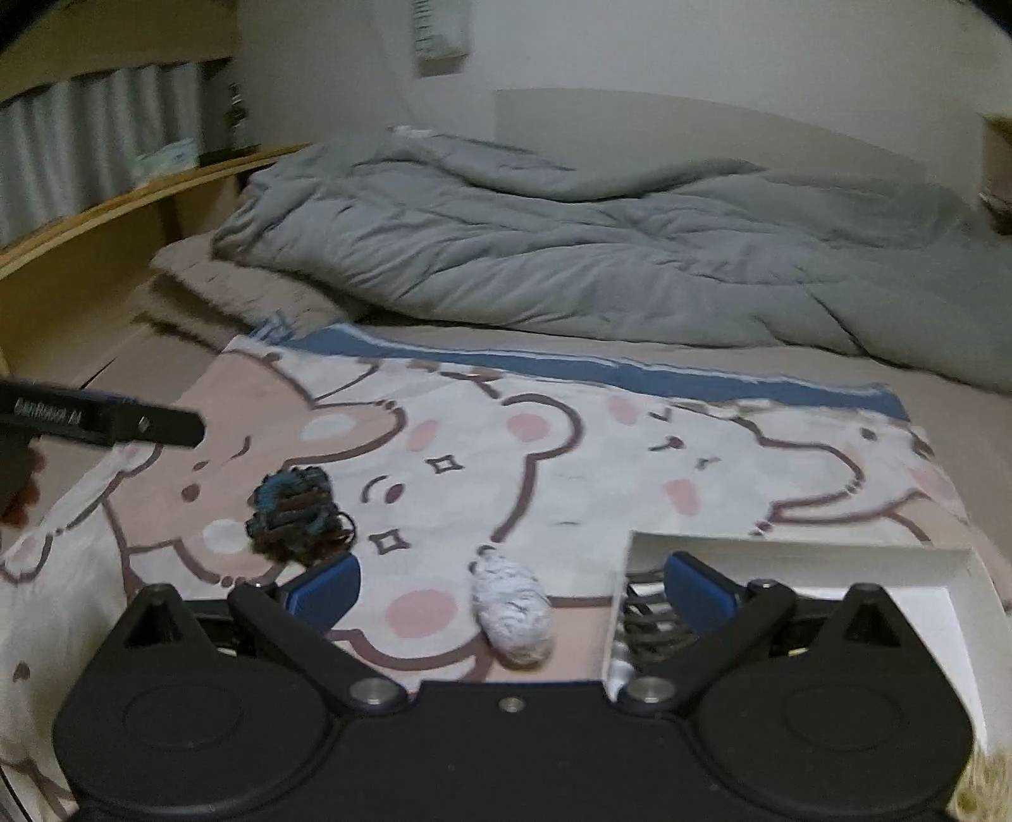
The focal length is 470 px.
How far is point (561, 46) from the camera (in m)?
0.838
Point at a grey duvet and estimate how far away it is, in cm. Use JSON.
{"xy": [718, 252], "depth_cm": 65.9}
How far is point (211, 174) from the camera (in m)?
0.777
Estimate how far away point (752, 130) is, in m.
0.843
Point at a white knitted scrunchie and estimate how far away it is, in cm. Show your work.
Pixel: (507, 595)
Endpoints: (478, 621), (543, 588)
Span in pixels = sqrt((543 - 478)^2 + (621 - 588)^2) = 73 px
Real span: about 4.6 cm
Distance from the camera = focal length * real span / span in pixels = 470 * 4.6 / 73 = 29.6 cm
